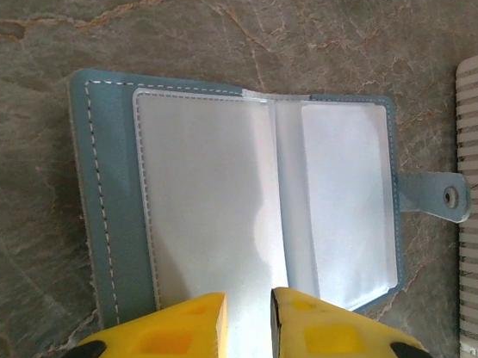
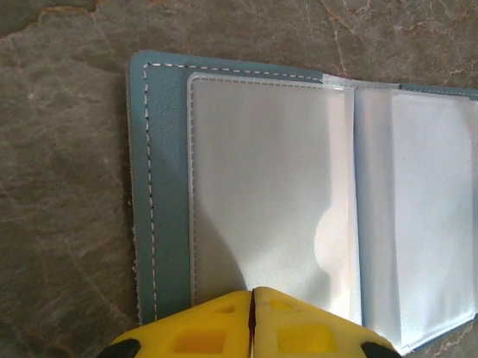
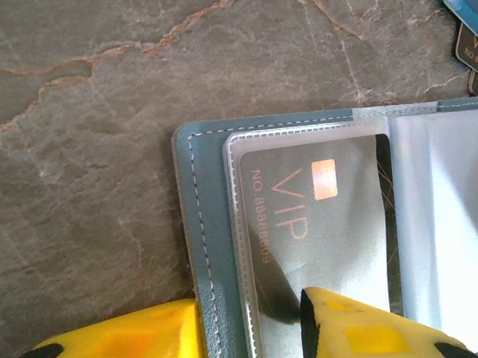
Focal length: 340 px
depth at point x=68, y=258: 7.9 cm
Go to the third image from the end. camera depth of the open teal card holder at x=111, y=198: 8.6 cm
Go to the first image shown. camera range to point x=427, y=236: 20.7 cm
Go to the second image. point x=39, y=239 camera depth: 7.5 cm
